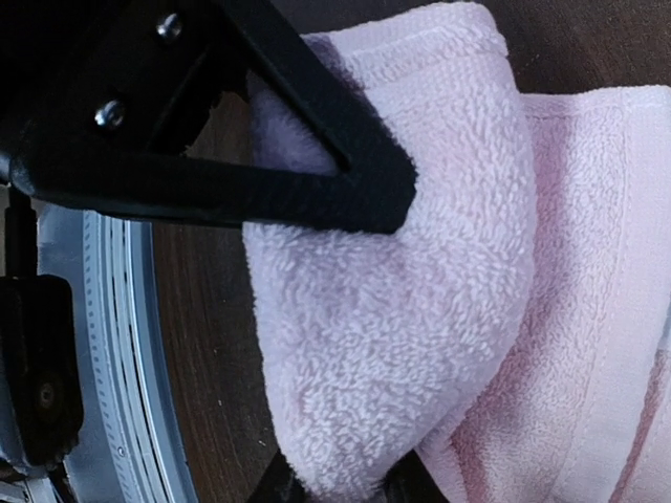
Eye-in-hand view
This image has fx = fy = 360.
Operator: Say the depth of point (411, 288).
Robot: Roughly 0.067 m.
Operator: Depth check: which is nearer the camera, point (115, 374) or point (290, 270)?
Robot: Point (290, 270).
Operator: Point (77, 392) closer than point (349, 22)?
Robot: Yes
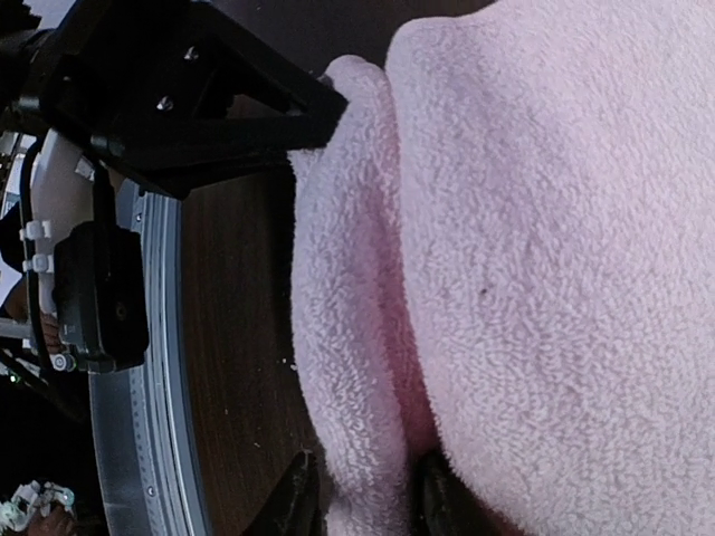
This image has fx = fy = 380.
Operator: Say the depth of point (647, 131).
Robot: Roughly 0.069 m.
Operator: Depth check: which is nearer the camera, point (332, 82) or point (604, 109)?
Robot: Point (604, 109).
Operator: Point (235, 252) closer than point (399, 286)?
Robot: No
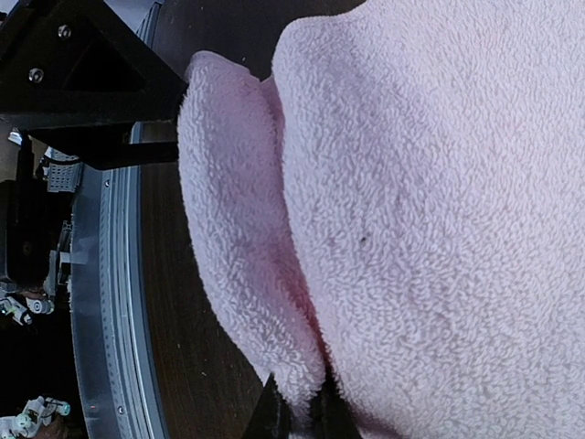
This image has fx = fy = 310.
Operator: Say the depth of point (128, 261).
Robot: Roughly 0.270 m.
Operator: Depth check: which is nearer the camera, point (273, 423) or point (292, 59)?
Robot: Point (273, 423).
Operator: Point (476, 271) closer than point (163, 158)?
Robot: Yes
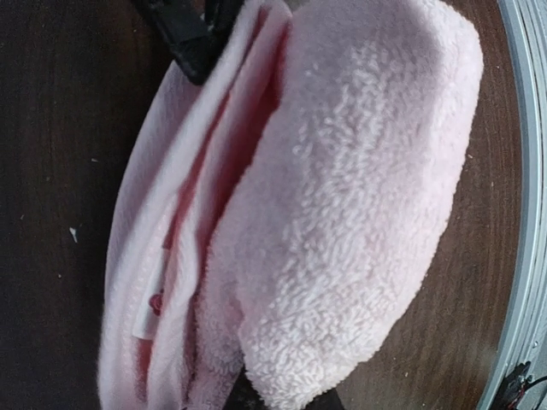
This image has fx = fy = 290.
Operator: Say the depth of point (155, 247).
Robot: Roughly 0.077 m.
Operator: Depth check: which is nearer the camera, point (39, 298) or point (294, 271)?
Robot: Point (294, 271).
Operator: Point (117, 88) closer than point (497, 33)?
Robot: Yes
